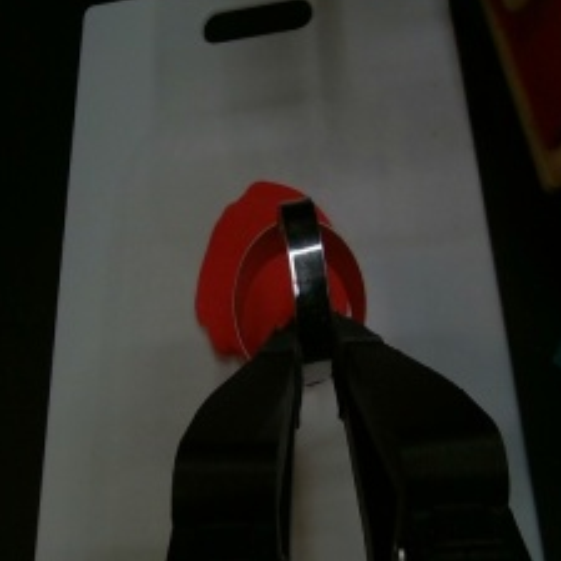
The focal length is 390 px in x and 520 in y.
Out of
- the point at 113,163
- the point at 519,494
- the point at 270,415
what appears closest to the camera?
the point at 270,415

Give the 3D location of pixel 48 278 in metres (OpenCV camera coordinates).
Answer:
(-0.150, -0.001, 0.257)

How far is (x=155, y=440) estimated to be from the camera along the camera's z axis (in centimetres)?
22.2

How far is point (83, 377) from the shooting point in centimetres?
23.8

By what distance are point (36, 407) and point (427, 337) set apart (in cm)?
23.3

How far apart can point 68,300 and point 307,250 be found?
0.198 metres

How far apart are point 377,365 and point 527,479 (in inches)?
5.86

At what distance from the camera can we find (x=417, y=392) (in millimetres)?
85

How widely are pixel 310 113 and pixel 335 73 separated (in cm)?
2.8

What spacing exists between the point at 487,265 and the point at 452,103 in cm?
8.4

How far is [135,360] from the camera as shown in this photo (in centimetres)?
23.5

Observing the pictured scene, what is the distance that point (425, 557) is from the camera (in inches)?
2.53

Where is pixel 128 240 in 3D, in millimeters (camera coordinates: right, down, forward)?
(-98, -19, 255)

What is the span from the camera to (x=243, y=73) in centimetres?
27.4

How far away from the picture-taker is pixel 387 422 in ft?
0.255

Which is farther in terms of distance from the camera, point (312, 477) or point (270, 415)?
point (312, 477)

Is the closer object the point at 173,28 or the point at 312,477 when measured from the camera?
the point at 312,477

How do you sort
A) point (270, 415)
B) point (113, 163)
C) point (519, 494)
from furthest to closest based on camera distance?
point (113, 163), point (519, 494), point (270, 415)

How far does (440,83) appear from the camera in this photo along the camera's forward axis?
0.824 feet

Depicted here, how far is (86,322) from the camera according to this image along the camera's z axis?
0.246 metres

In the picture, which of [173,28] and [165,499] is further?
[173,28]

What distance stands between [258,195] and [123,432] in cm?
13.1

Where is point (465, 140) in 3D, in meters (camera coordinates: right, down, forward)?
(0.116, -0.066, 0.240)
